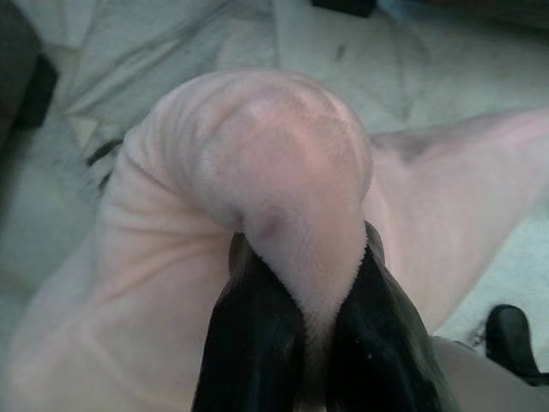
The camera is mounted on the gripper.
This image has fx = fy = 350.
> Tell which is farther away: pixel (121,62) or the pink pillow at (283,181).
Pixel (121,62).
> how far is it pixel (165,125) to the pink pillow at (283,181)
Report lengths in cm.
6 cm or so.
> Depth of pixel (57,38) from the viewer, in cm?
79 cm, roughly.
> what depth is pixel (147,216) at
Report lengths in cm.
12 cm.
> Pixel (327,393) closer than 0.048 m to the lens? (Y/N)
N
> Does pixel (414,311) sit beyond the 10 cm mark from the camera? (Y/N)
N
